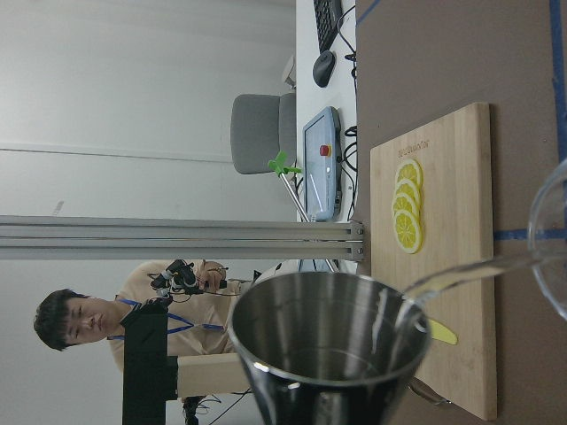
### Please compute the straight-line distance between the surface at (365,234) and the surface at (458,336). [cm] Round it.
27 cm

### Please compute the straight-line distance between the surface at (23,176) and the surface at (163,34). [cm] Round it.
122 cm

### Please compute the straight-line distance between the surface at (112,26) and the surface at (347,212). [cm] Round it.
229 cm

